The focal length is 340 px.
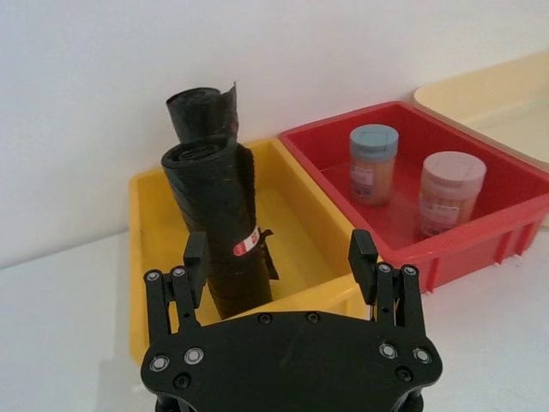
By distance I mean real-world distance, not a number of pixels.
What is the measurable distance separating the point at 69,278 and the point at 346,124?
382 mm

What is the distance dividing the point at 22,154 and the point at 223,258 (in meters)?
0.274

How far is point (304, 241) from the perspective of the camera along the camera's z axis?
367mm

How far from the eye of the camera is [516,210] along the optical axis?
26.4 centimetres

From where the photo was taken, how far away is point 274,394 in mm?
89

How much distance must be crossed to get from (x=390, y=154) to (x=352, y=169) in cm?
4.7

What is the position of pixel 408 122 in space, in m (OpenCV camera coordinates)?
(0.173, -0.114, 0.437)

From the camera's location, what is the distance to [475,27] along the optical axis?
444 mm

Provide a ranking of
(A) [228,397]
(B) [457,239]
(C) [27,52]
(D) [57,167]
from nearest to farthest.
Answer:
1. (A) [228,397]
2. (B) [457,239]
3. (C) [27,52]
4. (D) [57,167]

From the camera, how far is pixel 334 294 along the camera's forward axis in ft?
0.740

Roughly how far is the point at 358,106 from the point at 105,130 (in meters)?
0.313

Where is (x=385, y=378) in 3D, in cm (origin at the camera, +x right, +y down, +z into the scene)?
(3.0, 4.6, 9.2)

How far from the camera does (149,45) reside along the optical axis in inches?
13.26

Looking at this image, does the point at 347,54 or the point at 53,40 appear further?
the point at 347,54

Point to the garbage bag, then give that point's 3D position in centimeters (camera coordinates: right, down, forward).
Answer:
(219,215), at (-3.5, 0.3, 21.5)

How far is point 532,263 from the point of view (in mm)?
308

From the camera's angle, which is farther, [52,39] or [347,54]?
[347,54]

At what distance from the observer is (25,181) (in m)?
0.369
